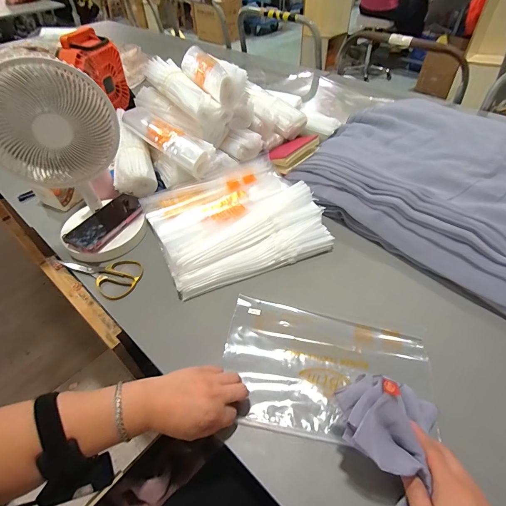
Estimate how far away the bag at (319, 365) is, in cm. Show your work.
Edges: (224, 350), (430, 399)
Real size across the line of sight ~ 30.7 cm
Apparent size = sqrt((430 - 224)**2 + (399 - 350)**2) = 212 px
Focal length ~ 310 px
Depth = focal length * real size / apparent size = 310 * 30.7 / 212 = 44.9 cm
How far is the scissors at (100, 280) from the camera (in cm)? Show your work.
Edges: (62, 265), (141, 265)
Real size across the line of sight ~ 15.2 cm
Apparent size = 141 - 62 = 79 px
Depth = focal length * real size / apparent size = 310 * 15.2 / 79 = 59.6 cm
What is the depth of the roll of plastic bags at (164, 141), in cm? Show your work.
Edges: (125, 111), (209, 166)
Real size across the line of sight ~ 24.3 cm
Apparent size = sqrt((209 - 125)**2 + (166 - 111)**2) = 100 px
Depth = focal length * real size / apparent size = 310 * 24.3 / 100 = 75.3 cm
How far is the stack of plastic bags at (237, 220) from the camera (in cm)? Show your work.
Edges: (165, 261), (320, 207)
Real size across the line of sight ~ 33.4 cm
Apparent size = sqrt((320 - 165)**2 + (261 - 207)**2) = 164 px
Depth = focal length * real size / apparent size = 310 * 33.4 / 164 = 63.1 cm
